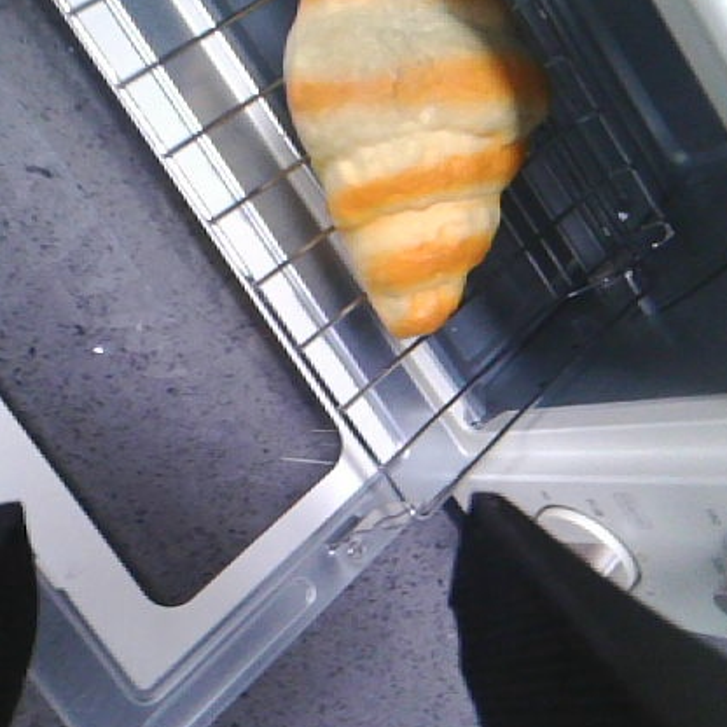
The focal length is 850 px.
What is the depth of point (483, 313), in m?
0.334
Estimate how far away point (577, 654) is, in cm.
8.0
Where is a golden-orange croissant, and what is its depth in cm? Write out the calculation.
Pixel: (418, 95)
Edges: (309, 155), (536, 63)
Apparent size = √((536 − 309)² + (155 − 63)²) = 245 px
Actual size ≈ 6.7 cm
Depth = focal length × actual size / apparent size = 850 × 6.7 / 245 = 23.2 cm
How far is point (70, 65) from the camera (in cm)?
31.1
